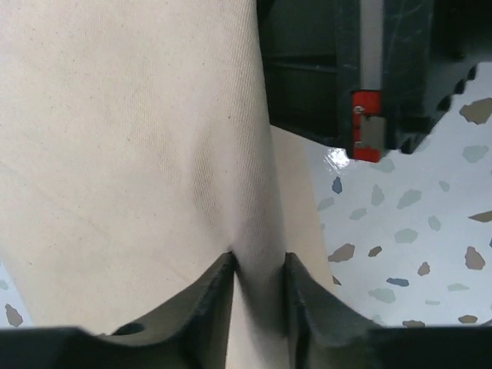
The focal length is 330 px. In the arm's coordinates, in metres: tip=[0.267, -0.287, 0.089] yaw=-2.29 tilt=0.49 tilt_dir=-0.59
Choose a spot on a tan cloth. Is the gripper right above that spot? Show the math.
Tan cloth: pixel (139, 158)
Spot straight below the gripper: (260, 257)
Gap right in the picture ≈ -0.071 m
Gap up in the picture ≈ 0.032 m
Picture right, in the arm's axes = (cos(yaw), sin(yaw)) = (cos(-2.29), sin(-2.29)) = (-0.659, -0.752)
Picture up, in the arm's axes = (-sin(yaw), cos(yaw)) = (0.752, -0.659)
Move = gap right × picture right + gap up × picture up = -0.071 × (-0.659, -0.752) + 0.032 × (0.752, -0.659) = (0.071, 0.032) m
Target = tip + move = (0.267, -0.287) + (0.071, 0.032) = (0.338, -0.255) m
Length of the move = √(0.071² + 0.032²) = 0.078 m
Lined up (within 0.02 m)? 0.078 ≥ 0.02, so no
